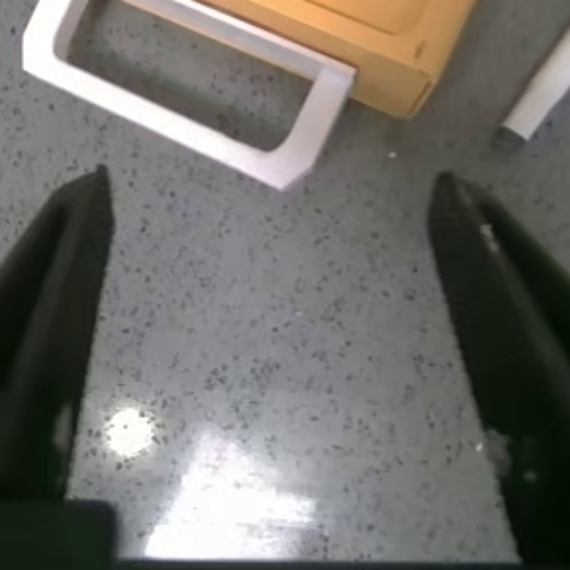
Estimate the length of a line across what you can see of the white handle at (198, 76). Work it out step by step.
Physical span ≈ 14.6 cm
Opposite edges: (37, 5), (327, 134)
Span in the image = √((327 − 37)² + (134 − 5)²) = 317 px
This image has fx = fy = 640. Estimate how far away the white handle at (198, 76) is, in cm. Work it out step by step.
Distance = focal length × physical span ÷ span in the image = 640 × 14.6 ÷ 317 = 29.5 cm
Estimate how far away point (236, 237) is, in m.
0.314
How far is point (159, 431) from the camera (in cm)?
31.3
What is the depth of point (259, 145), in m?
0.315
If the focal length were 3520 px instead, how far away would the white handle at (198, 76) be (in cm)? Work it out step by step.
Distance = focal length × physical span ÷ span in the image = 3520 × 14.6 ÷ 317 = 162.1 cm
